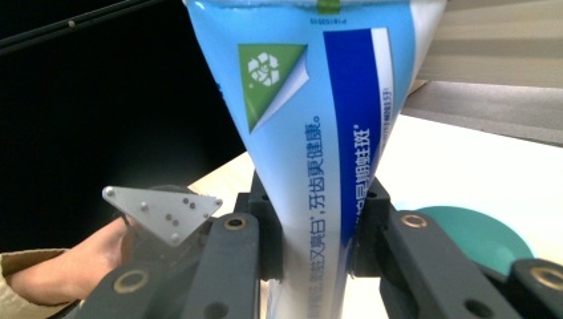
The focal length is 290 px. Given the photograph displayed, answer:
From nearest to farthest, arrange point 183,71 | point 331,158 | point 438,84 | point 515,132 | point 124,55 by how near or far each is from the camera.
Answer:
point 331,158
point 124,55
point 183,71
point 515,132
point 438,84

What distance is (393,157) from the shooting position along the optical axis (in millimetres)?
459

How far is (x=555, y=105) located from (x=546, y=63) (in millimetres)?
408

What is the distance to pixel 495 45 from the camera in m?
1.258

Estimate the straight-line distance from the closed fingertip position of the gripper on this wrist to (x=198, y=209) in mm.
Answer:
173

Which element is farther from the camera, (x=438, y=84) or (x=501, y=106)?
(x=438, y=84)

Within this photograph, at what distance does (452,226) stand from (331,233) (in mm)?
201

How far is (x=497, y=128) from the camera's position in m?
1.438

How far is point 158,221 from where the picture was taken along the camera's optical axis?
234mm

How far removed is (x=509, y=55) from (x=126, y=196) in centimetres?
157.4

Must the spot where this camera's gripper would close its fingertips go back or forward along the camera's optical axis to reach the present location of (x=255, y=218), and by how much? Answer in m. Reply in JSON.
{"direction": "back", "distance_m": 0.037}

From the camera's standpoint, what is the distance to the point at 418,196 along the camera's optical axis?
1.232ft

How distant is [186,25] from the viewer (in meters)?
1.149

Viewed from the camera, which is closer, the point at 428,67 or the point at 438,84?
the point at 428,67

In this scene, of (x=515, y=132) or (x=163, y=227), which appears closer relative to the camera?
(x=163, y=227)

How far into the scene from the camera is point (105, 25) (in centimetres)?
101.7

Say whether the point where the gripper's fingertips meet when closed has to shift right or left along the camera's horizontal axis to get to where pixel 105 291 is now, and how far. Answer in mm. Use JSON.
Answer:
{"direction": "left", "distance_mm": 42}

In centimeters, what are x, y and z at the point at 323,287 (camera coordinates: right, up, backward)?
(1.2, -3.6, -8.0)

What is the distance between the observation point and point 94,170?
1.117 m

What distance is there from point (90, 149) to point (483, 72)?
5.709 feet

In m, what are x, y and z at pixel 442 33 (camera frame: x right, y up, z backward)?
(0.793, 0.613, -1.405)

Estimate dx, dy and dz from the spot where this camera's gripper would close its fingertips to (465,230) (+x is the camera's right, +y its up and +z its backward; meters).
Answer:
(0.134, -0.049, -0.109)

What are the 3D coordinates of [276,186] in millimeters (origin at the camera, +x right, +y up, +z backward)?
(-1, -6, -66)

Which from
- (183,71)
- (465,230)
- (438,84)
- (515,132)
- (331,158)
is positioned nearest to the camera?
(331,158)

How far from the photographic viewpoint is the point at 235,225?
0.076 meters

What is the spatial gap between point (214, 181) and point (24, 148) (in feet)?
2.836

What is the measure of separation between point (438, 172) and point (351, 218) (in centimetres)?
38.6
